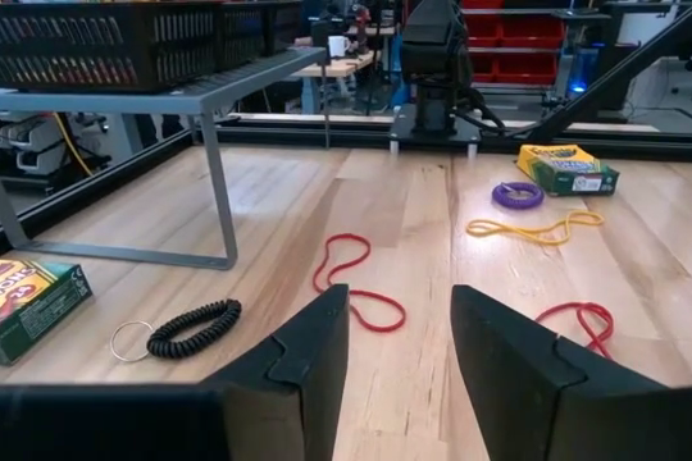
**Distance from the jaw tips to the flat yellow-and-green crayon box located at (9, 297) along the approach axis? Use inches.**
5.3 inches ahead.

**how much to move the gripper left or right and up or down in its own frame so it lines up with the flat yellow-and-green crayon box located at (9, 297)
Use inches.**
It's 9.3 inches left and 2.8 inches down.

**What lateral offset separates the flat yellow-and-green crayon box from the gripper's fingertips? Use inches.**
My estimate is 9.3 inches left.

